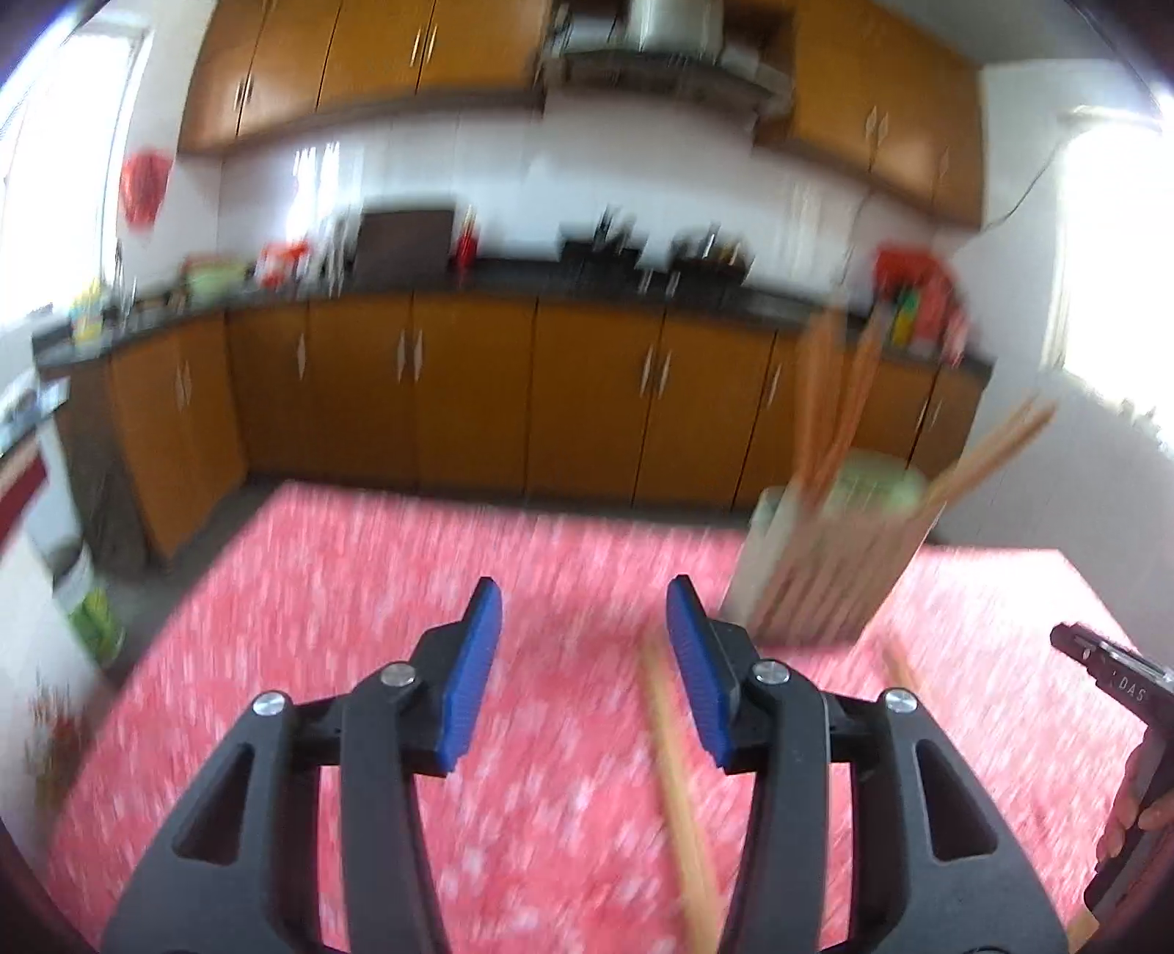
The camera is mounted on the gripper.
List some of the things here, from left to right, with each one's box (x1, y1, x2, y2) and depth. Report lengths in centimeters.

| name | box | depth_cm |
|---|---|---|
| red bottle | [454, 208, 478, 274] | 160.3 |
| wooden chopstick | [880, 636, 922, 696] | 30.8 |

